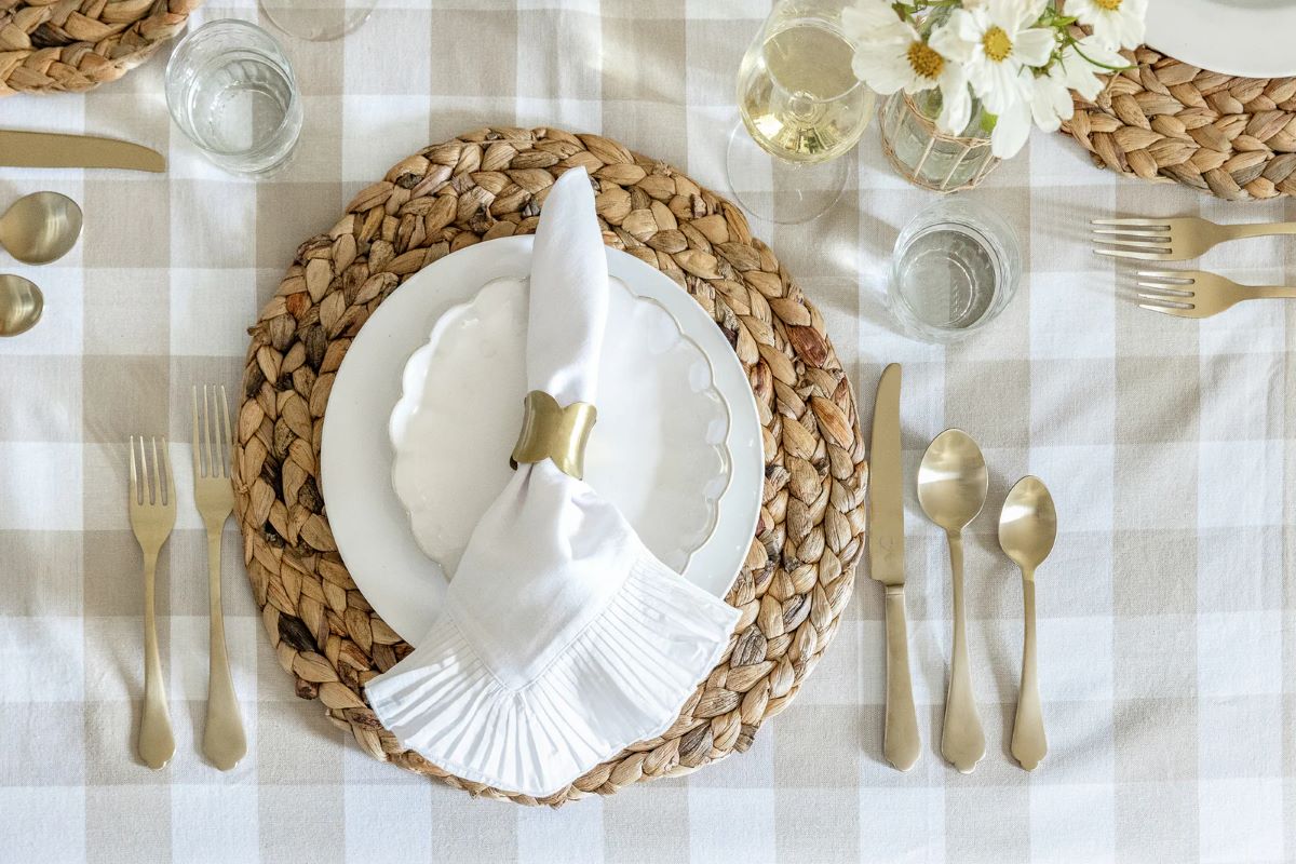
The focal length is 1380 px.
For my lab report, what is the width of the second woven placemat at (648, 232)? In centimetres, please. Answer in JSON.
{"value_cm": 37.9}
To pick up the gold dinner knife at (892, 569), how wide is it across? In centimetres, please. Answer in JSON.
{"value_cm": 2.2}
Please determine how far apart the second woven placemat at (648, 232) and the white folded napkin at (552, 583) are. In centimetres, please. Answer in JSON.
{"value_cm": 23.4}
